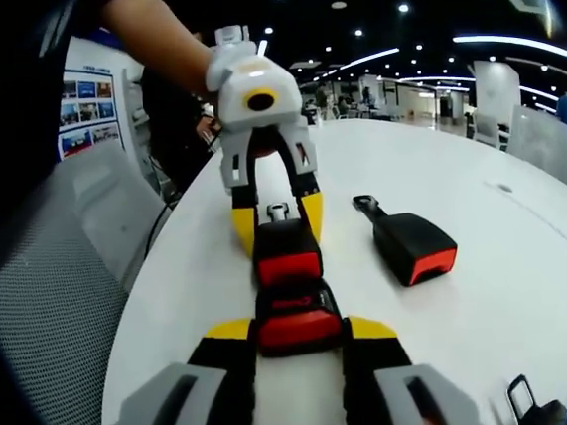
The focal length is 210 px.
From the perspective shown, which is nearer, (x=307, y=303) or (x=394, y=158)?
(x=307, y=303)

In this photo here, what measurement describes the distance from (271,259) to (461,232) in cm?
20.4

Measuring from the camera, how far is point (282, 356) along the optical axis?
0.104 m

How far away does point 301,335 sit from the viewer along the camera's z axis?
97 millimetres

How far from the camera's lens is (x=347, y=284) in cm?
14.8

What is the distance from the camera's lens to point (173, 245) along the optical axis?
0.783 ft

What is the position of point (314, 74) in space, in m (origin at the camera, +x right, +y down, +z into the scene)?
(0.865, -4.178, 5.309)

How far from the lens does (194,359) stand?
0.062 meters

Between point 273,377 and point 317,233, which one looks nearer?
point 273,377

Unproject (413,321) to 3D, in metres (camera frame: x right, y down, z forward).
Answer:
(0.085, 0.070, 0.105)

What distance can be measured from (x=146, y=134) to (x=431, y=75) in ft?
21.930

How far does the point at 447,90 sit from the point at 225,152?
21.510 feet

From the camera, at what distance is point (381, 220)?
17.0cm

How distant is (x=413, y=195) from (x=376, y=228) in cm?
13.9

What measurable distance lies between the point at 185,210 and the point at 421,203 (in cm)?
36.7

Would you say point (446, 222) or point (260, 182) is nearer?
point (446, 222)

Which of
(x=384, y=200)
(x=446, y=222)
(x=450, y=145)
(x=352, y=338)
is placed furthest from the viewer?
(x=450, y=145)

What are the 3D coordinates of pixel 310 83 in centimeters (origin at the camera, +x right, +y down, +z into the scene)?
(75.1, -389.1, 543.4)

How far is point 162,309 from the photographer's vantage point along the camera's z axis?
14.7 centimetres

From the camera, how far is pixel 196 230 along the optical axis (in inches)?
10.32

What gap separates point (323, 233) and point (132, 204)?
0.292 m

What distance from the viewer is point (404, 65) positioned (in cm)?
398.9

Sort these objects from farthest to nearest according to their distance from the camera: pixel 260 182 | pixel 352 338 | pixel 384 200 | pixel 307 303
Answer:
pixel 260 182, pixel 384 200, pixel 307 303, pixel 352 338
